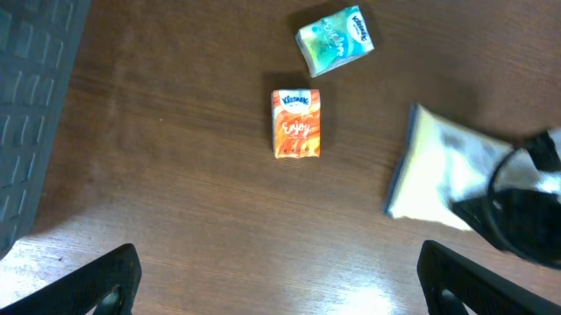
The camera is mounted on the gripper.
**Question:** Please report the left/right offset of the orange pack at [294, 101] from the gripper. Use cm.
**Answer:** 1.4 cm to the right

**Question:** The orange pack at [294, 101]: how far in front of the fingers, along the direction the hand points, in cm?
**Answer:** 23.2 cm

